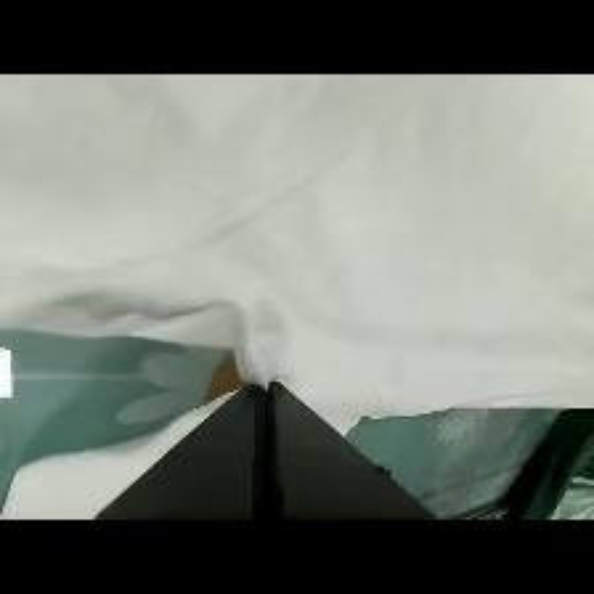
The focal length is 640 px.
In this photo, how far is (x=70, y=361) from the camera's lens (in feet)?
0.704

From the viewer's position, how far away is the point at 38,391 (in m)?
0.212

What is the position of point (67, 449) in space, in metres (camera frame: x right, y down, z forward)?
(-0.076, 0.052, 0.231)

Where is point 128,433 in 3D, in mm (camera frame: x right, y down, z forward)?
(-57, 49, 246)

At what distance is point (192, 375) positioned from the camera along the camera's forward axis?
0.253 m

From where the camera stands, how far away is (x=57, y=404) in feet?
0.719

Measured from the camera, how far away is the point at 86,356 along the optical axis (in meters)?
0.218

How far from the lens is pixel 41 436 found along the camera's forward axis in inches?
8.69

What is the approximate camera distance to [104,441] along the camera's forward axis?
0.790 ft

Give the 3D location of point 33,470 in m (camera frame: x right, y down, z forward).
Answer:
(-0.086, 0.058, 0.224)

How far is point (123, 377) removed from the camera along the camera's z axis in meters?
0.231

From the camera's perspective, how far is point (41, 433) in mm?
221
